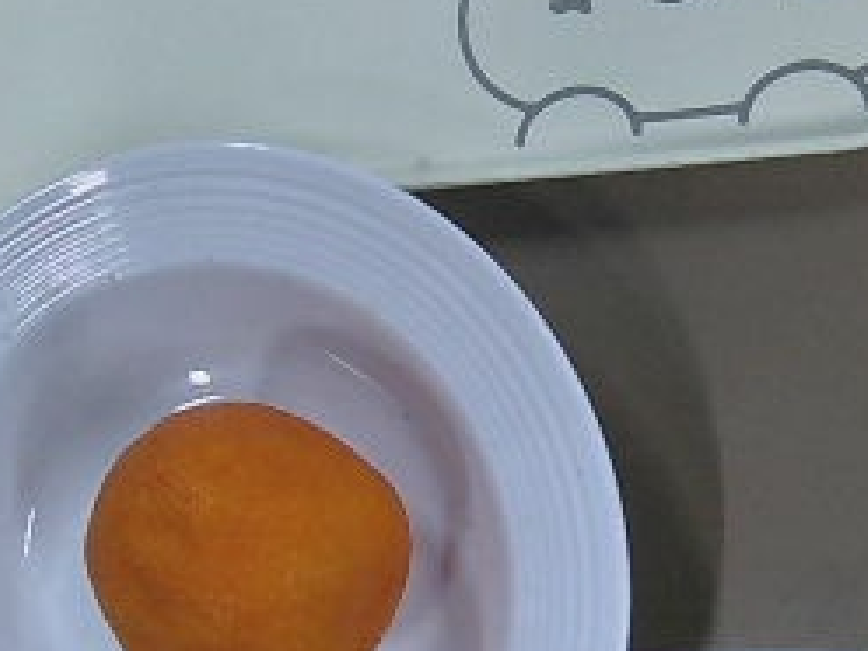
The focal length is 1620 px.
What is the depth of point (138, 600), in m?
0.37
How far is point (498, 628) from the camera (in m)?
0.39
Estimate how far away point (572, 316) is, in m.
0.41
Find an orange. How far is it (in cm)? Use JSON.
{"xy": [243, 537], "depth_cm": 36.3}
